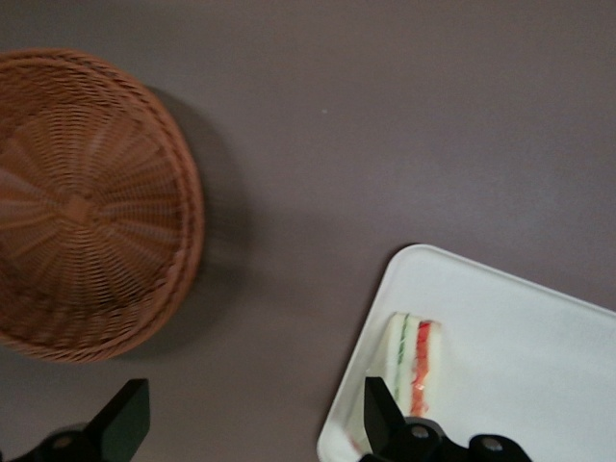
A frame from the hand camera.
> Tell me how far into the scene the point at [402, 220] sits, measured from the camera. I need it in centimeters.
37.4 cm
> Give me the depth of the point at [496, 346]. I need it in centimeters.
37.7 cm
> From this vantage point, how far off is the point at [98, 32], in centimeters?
37.9 cm
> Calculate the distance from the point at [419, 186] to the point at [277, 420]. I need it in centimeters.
29.3 cm
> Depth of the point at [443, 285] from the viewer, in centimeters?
37.5 cm
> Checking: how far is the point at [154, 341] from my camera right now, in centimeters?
41.1 cm
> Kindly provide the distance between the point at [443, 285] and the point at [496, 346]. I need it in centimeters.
8.4 cm
